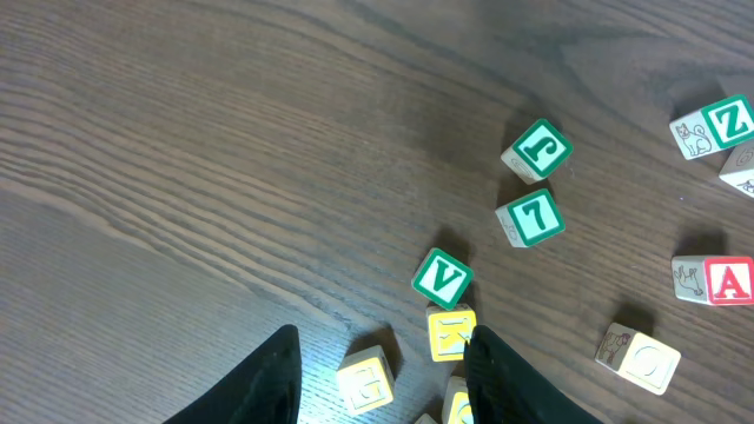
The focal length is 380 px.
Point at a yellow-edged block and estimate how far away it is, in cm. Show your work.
Location: (451, 324)
Edges: (450, 311), (455, 359)
Size in pixels = sqrt((455 - 450)**2 + (359 - 311)**2) = 48 px
Physical size ~ 3.1 cm
Depth = focal length * physical size / size in pixels = 380 * 3.1 / 48 = 24.5 cm
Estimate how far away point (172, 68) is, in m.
0.304
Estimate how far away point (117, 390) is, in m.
0.285
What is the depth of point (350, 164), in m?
0.289
